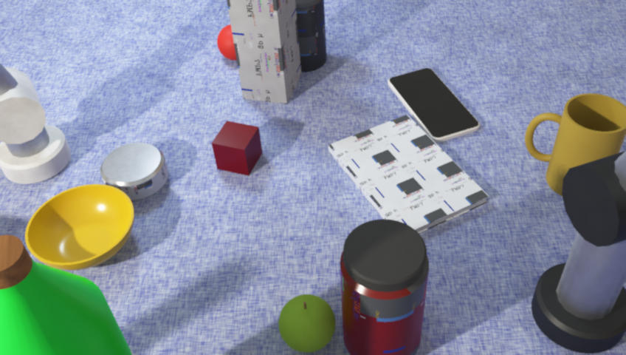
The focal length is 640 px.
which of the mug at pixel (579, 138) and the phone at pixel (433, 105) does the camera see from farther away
phone
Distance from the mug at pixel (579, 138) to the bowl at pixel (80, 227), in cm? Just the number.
61.9
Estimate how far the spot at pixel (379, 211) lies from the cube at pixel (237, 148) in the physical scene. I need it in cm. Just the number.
20.2
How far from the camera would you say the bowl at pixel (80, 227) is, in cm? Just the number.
82.0
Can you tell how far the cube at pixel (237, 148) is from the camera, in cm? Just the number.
84.4
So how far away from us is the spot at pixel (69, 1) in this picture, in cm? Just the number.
124.5
